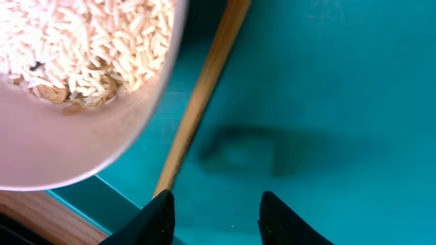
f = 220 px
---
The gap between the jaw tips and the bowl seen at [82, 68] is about 0.074m.
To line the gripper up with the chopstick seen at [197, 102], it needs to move 0.007m to the left.
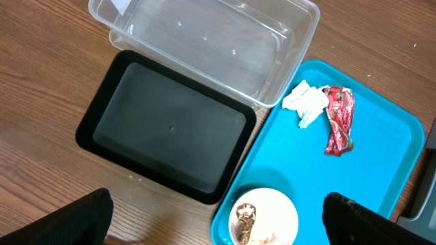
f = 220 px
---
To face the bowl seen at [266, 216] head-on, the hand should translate 0.087m to the right and 0.259m down.
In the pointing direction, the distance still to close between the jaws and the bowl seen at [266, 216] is 0.217m.
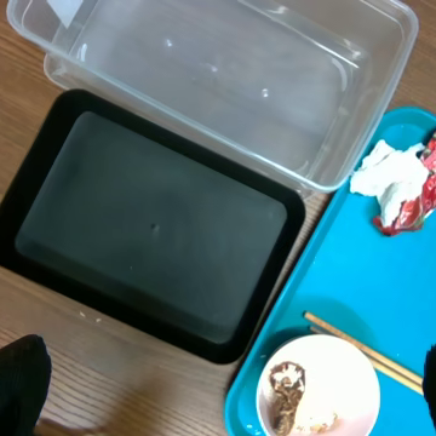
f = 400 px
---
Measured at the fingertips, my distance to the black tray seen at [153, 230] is 0.331m.
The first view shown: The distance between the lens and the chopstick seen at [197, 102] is 0.092m.
